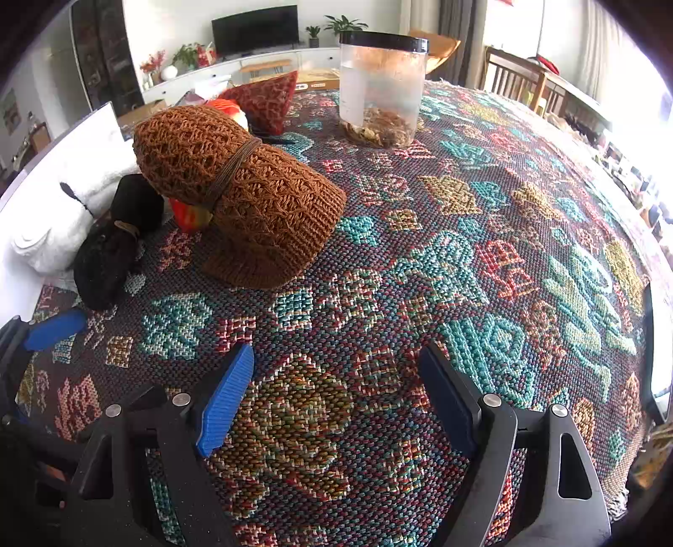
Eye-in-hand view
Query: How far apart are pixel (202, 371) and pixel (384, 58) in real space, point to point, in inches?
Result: 10.2 inches
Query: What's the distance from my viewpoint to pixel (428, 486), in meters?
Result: 0.079 meters
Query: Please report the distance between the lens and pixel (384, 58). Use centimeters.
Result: 15.6 centimeters
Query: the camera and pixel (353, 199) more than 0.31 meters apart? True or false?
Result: false
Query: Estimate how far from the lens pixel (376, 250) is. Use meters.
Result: 0.155 meters
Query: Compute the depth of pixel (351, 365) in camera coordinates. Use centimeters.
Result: 11.5 centimeters
